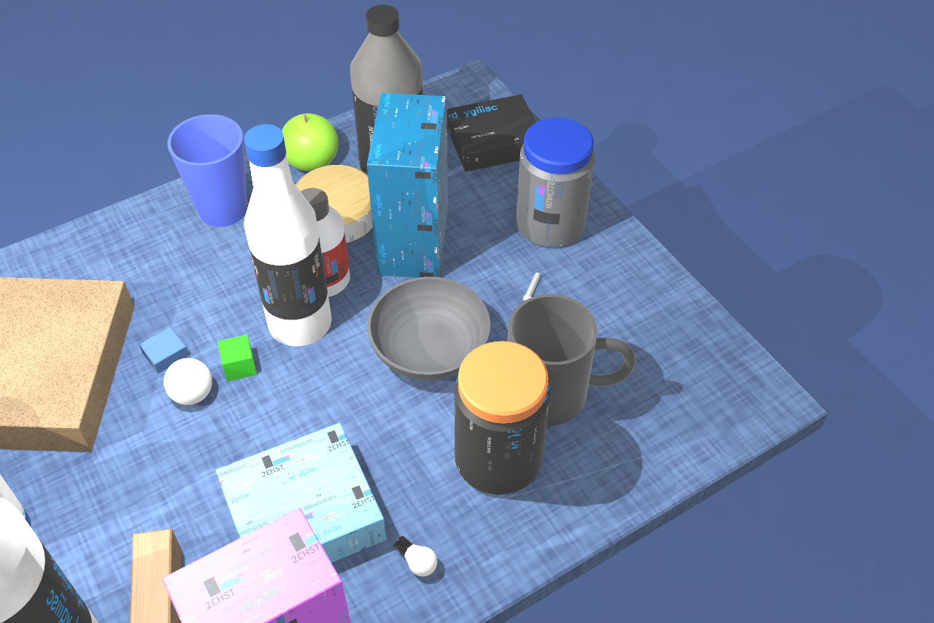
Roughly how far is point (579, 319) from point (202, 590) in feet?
1.30

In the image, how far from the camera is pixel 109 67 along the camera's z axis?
2.17m

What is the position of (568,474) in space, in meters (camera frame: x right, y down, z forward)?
(0.086, 0.138, 0.886)

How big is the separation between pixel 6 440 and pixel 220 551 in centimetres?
32.9

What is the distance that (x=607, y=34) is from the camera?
224.3 centimetres

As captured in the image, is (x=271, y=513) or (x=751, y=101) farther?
(x=751, y=101)

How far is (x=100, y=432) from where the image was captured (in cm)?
90.9

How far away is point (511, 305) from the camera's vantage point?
999 mm

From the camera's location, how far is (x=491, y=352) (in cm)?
81.0

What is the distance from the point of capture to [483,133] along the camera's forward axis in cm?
110.7

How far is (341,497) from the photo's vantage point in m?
0.83

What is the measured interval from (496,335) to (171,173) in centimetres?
119.2

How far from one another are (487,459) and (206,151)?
44.9 centimetres

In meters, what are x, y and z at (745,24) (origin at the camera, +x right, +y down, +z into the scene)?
(0.604, -0.622, 2.268)

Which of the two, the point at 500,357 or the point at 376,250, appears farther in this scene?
the point at 376,250

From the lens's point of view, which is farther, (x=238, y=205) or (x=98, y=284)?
(x=238, y=205)

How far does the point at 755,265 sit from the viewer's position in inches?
72.59
